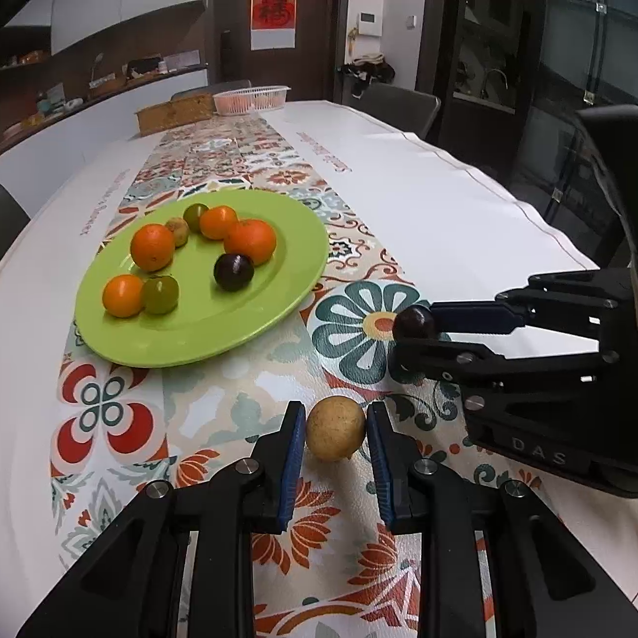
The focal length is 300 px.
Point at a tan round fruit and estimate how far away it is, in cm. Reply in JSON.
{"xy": [334, 424], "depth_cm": 11.9}
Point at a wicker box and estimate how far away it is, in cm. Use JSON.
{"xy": [187, 109], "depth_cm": 67.8}
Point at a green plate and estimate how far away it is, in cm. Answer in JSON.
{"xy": [212, 320], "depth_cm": 18.4}
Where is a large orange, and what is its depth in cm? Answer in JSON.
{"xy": [152, 247], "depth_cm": 19.9}
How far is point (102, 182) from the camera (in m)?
0.413
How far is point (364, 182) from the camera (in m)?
0.355
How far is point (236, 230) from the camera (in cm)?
20.7
